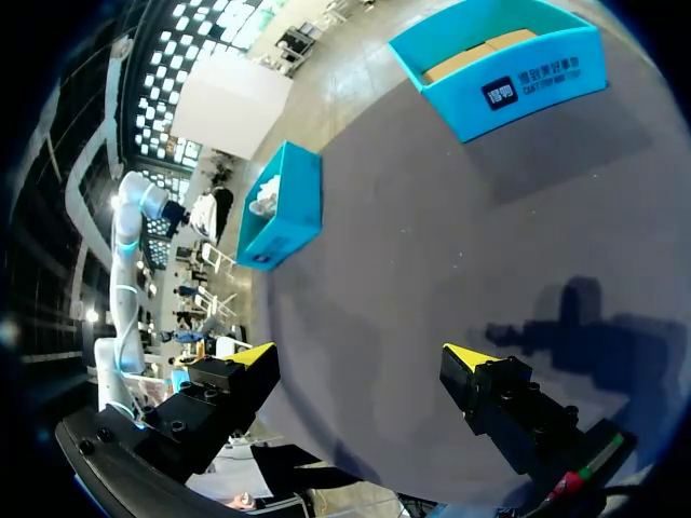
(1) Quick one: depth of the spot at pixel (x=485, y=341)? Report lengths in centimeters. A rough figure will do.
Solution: 27
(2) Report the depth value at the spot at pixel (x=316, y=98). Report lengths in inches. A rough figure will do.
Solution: 122
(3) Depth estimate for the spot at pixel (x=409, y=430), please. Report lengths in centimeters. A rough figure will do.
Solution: 32
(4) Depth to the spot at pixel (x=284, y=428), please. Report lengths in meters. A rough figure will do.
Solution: 0.62
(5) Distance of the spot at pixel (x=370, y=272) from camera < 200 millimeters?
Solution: No
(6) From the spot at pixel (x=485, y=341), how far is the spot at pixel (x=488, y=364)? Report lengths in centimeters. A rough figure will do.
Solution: 24
